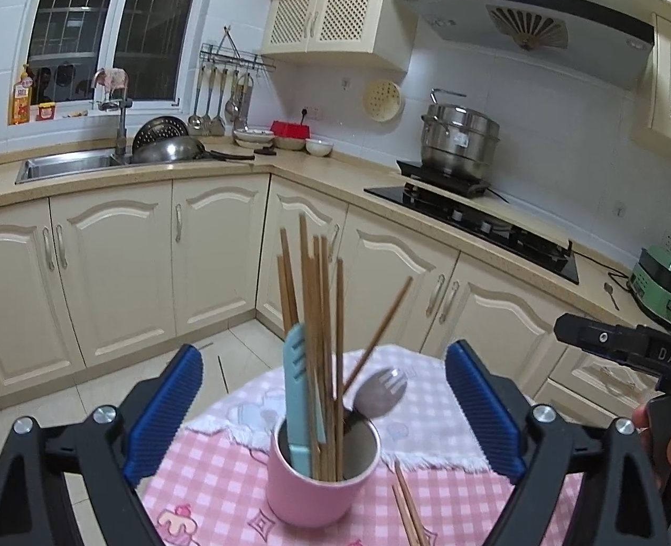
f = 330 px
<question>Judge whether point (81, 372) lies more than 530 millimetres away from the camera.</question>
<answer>Yes.</answer>
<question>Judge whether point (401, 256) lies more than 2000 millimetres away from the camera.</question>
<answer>No.</answer>
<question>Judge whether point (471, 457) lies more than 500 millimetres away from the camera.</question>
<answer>No.</answer>
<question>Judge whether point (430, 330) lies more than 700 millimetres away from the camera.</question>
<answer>Yes.</answer>
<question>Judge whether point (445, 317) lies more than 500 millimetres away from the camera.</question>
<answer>Yes.</answer>
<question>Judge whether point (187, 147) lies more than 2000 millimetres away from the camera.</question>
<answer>No.</answer>
